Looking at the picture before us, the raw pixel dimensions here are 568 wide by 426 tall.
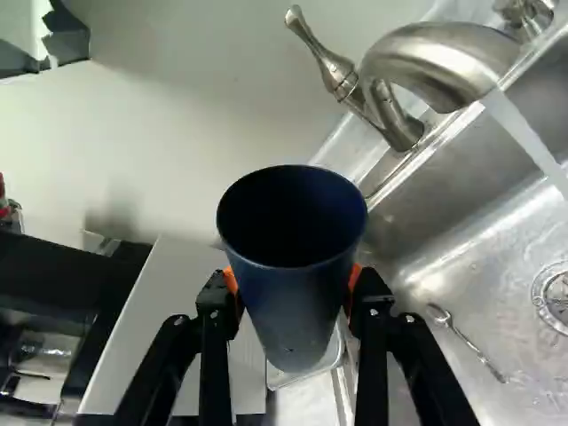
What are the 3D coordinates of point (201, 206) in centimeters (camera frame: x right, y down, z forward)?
(-23.7, -4.1, 56.0)

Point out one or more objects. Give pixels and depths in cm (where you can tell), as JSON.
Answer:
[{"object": "tap", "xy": [435, 67], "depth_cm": 13.2}, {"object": "running water", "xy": [524, 138]}]

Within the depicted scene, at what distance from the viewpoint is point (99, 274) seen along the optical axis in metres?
0.419

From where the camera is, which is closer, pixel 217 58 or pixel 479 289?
pixel 217 58

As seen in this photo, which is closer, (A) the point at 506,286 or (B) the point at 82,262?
(A) the point at 506,286

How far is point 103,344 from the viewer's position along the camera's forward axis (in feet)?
1.160

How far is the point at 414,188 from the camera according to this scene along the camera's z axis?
374mm

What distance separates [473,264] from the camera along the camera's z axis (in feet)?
1.321

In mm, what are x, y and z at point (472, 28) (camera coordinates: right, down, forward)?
(107, -114, 119)

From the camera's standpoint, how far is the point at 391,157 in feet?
1.279

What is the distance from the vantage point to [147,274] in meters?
0.439

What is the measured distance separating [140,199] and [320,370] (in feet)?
1.806

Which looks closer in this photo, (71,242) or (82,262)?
(82,262)

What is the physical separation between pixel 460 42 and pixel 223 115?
39.0 centimetres

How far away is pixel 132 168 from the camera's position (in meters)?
0.473

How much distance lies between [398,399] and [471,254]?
0.964 ft

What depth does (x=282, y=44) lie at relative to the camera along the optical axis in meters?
0.350

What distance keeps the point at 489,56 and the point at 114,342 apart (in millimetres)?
546
